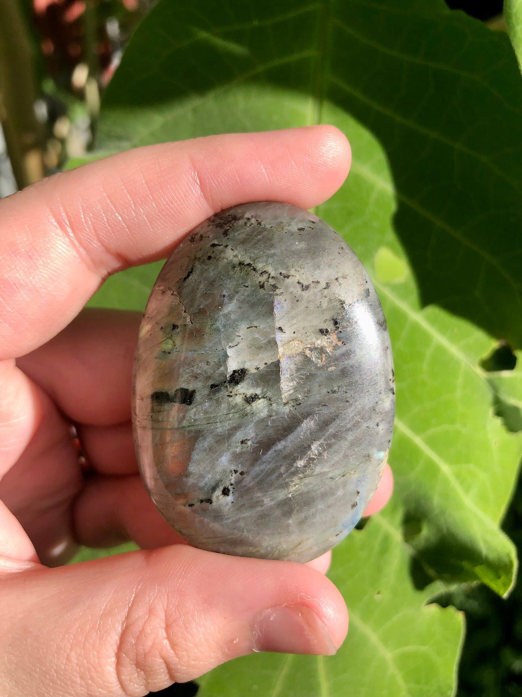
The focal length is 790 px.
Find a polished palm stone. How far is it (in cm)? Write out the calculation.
Pixel: (264, 386)
Edge pixels: (261, 556), (266, 202)
Apparent span = sqrt((266 - 261)**2 + (556 - 202)**2) = 354 px
Real span ~ 6.6 cm
Depth = focal length * real span / apparent span = 790 * 6.6 / 354 = 14.7 cm
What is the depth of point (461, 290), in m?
0.181
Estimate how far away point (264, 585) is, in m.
0.143
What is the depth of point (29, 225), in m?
0.156
